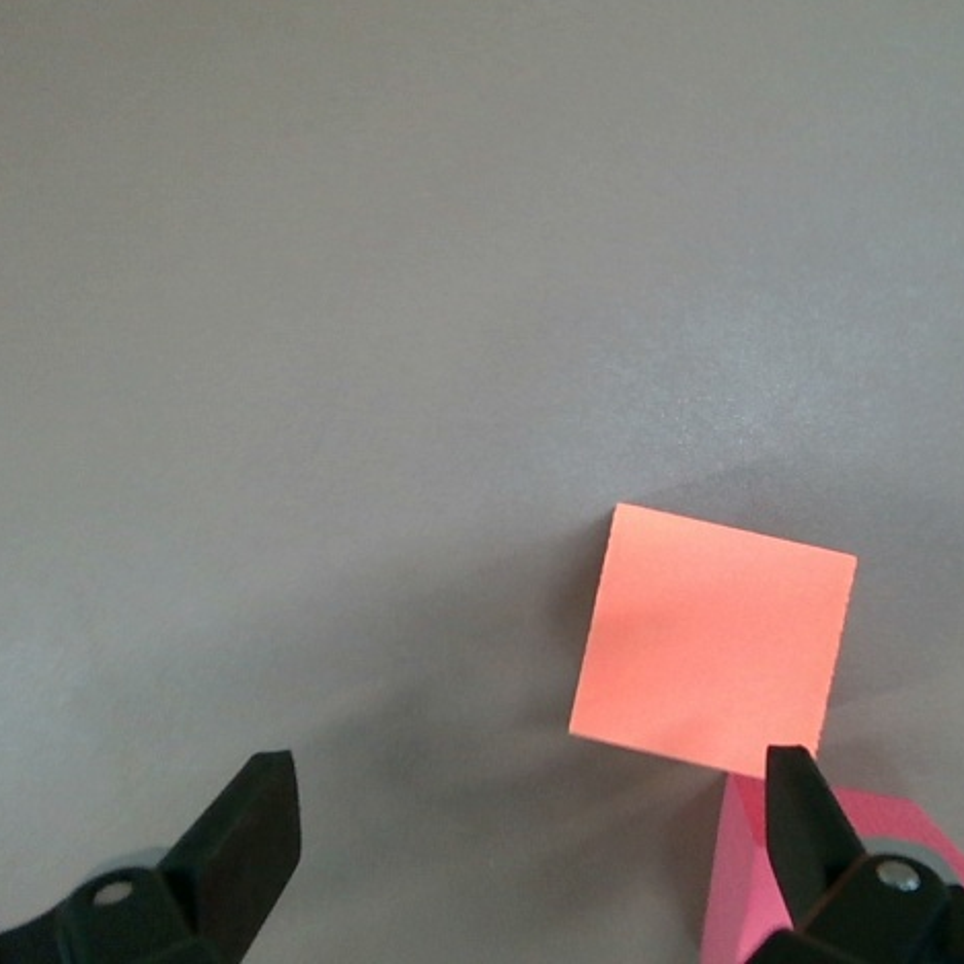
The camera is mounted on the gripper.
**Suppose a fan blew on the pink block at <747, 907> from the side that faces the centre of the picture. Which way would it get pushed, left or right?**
right

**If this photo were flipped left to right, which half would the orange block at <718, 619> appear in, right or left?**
left

